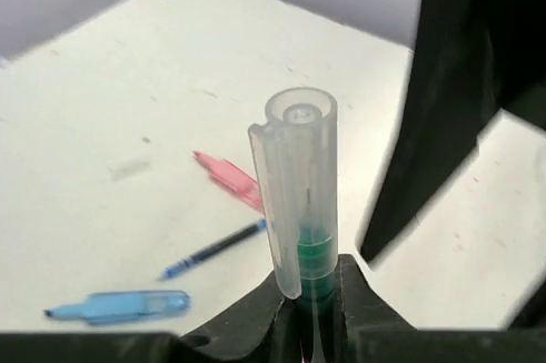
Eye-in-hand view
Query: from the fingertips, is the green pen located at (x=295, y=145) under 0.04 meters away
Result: No.
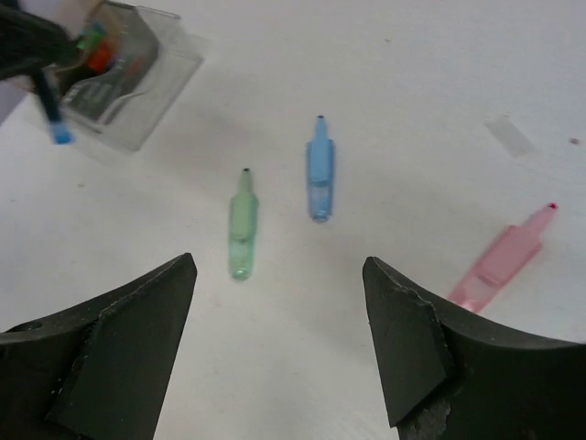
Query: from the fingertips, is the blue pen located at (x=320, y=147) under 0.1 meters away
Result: No.
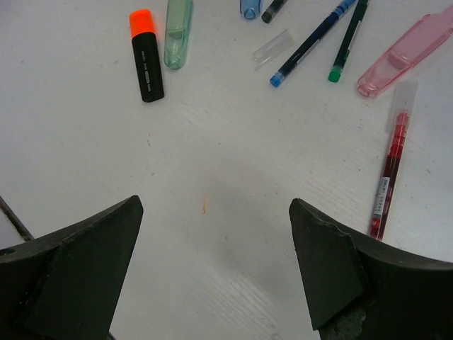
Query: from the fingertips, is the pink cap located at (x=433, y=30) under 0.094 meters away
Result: No.
